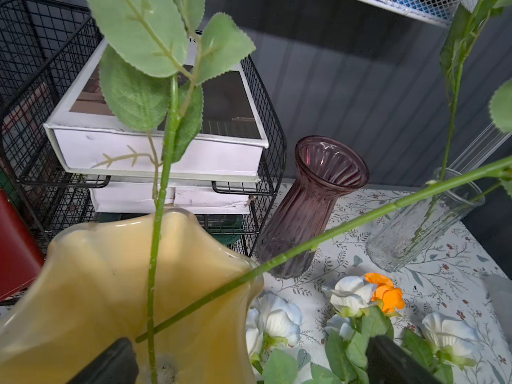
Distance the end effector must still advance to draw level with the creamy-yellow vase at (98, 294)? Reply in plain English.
Looks like 7.1 cm.
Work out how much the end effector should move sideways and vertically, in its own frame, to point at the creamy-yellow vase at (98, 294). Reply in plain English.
You'd move 11.2 cm left and 4.4 cm down.
